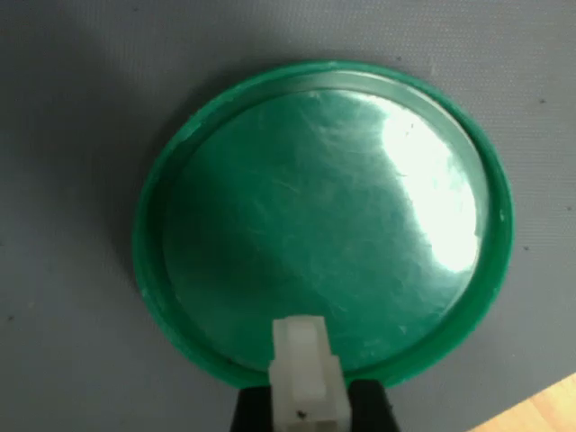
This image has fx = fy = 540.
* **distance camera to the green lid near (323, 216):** 5.2 inches
